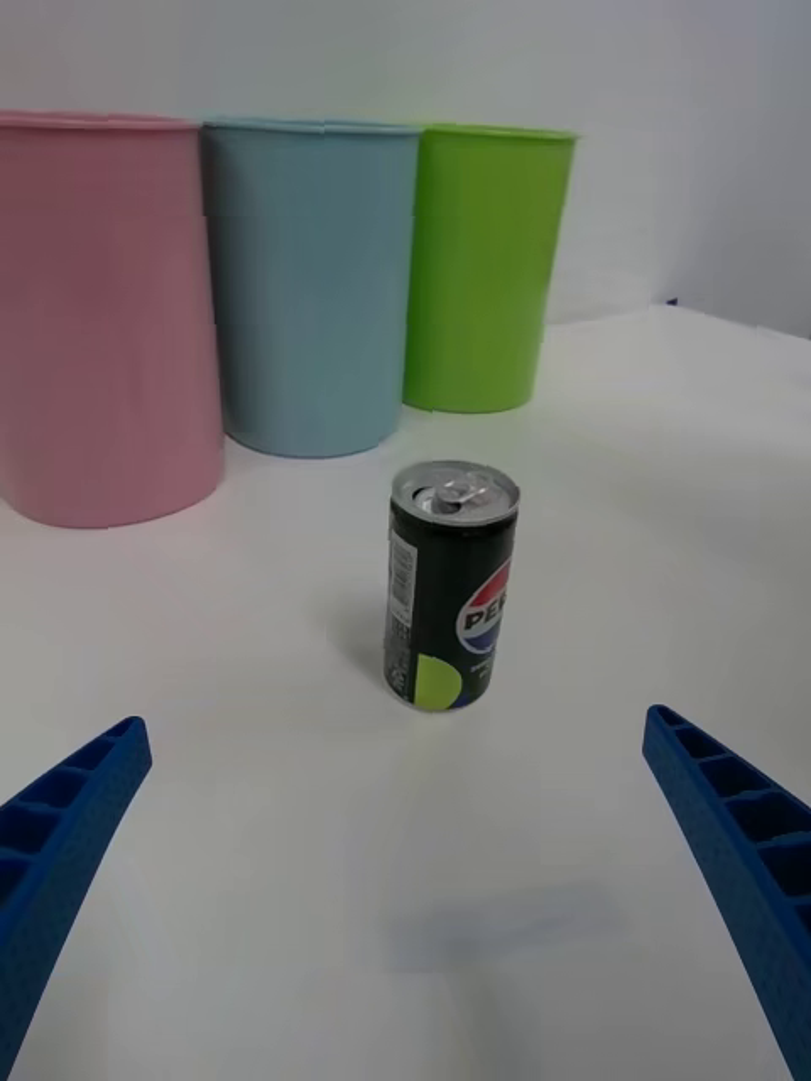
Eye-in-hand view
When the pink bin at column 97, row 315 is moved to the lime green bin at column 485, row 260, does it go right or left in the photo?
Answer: right
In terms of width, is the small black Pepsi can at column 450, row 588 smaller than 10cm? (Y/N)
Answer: Y
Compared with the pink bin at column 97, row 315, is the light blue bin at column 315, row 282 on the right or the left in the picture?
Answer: right
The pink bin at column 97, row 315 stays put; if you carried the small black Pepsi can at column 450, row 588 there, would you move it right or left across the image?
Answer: left
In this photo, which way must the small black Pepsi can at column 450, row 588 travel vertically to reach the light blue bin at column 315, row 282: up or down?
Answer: up
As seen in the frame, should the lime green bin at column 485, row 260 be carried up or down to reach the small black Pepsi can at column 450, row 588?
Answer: down
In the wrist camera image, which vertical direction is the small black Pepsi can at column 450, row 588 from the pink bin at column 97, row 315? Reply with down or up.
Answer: down
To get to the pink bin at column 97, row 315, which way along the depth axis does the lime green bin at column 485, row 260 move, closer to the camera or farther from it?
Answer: closer
